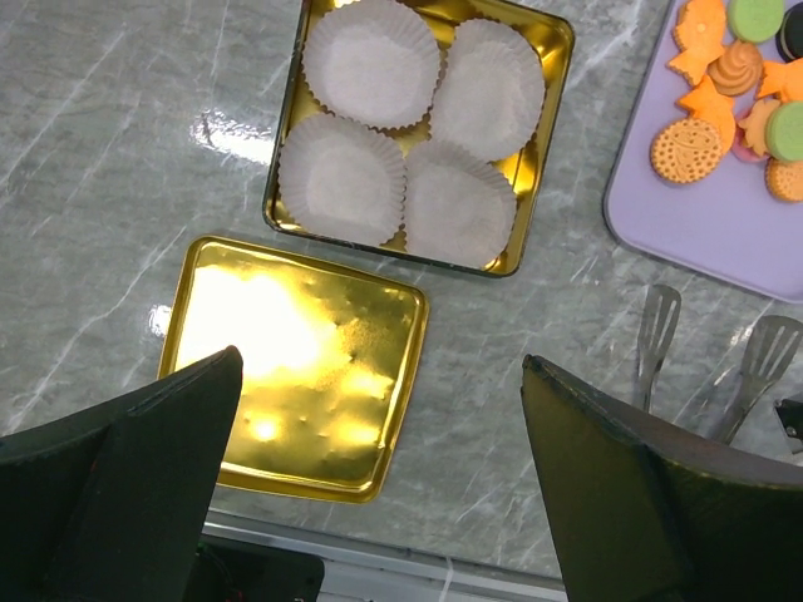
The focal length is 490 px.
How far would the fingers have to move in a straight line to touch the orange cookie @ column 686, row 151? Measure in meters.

0.340

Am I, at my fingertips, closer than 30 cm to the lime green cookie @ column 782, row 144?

no

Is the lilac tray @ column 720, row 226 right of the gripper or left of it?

right

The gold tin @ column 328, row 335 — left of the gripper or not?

yes

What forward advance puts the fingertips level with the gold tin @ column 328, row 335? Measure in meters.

0.133

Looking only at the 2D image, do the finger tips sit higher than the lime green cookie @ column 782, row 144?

no

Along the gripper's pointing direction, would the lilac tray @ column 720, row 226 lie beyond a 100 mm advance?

yes

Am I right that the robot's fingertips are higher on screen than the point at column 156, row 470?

yes

